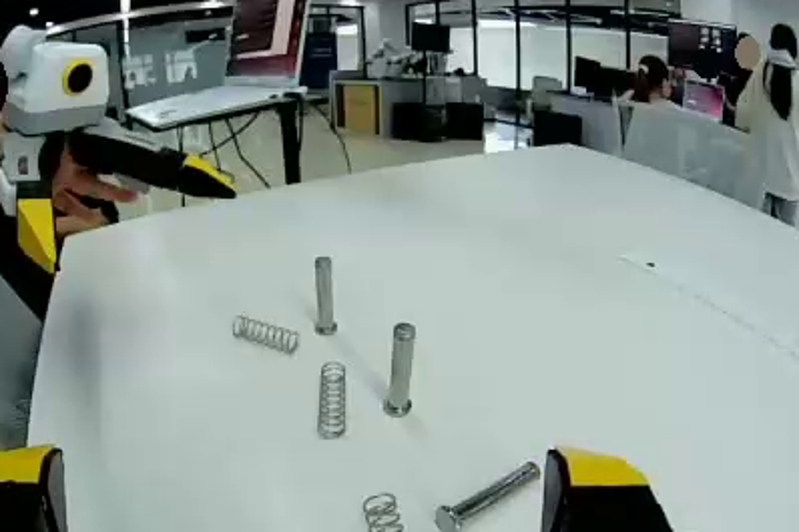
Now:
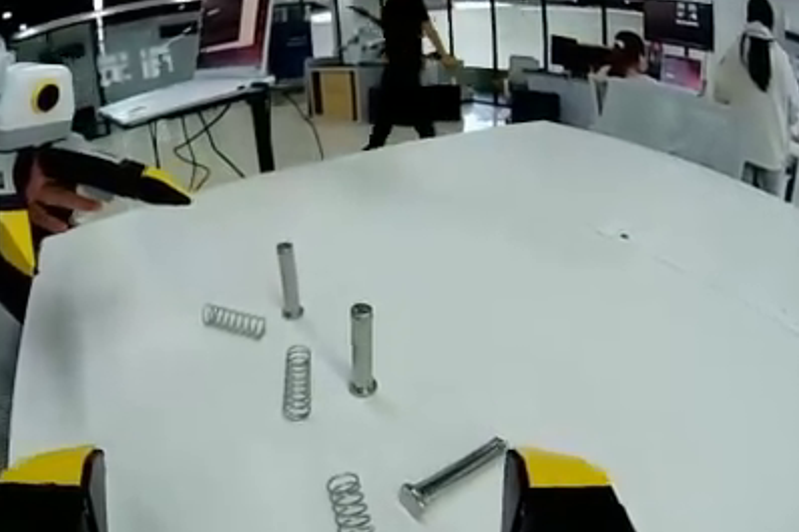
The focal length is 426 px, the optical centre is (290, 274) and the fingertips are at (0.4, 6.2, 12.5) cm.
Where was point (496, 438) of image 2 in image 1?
[530, 463]
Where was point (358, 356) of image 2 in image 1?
[397, 375]
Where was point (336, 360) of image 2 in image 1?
[371, 378]
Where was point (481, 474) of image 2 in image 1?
[516, 496]
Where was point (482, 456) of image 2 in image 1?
[517, 479]
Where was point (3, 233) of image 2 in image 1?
[22, 223]
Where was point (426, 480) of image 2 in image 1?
[463, 503]
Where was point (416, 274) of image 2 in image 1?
[448, 293]
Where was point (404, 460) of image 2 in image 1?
[439, 482]
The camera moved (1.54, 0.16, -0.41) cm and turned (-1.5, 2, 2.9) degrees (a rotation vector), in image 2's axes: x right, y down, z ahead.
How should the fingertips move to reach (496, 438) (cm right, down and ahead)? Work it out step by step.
In image 1: (530, 463)
Lens distortion: too large to triangulate
Depth ≈ 18.6 cm
Right of the camera ≈ 10.5 cm
Down from the camera ≈ 8.3 cm
From the fingertips = (right, down, depth) - fingertips = (10.5, 8.3, 18.6) - (0.4, 6.2, 12.5) = (10.1, 2.1, 6.1) cm
Is that point where the fingertips would close? no
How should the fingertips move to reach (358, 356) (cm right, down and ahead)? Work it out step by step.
In image 1: (397, 375)
Lens distortion: too large to triangulate
Depth ≈ 22.6 cm
Right of the camera ≈ 3.7 cm
Down from the camera ≈ 4.5 cm
From the fingertips = (right, down, depth) - fingertips = (3.7, 4.5, 22.6) - (0.4, 6.2, 12.5) = (3.3, -1.7, 10.1) cm
Is that point where the fingertips would close? no
